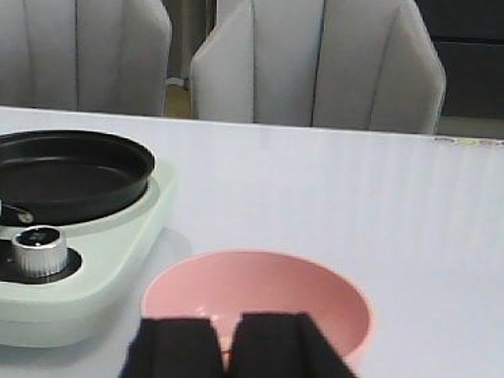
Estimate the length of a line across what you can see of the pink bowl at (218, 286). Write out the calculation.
True size: about 13.1 cm
Edge pixels: (143, 297), (369, 307)
Apparent size = sqrt((369 - 143)^2 + (307 - 297)^2) = 226 px
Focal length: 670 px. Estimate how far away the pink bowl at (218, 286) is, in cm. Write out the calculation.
Depth = focal length * true size / apparent size = 670 * 13.1 / 226 = 38.8 cm
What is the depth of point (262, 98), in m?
1.345
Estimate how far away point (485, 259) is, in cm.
57.5
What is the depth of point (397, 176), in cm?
75.2
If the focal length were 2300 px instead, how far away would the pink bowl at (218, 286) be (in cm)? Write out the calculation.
Depth = focal length * true size / apparent size = 2300 * 13.1 / 226 = 133.3 cm
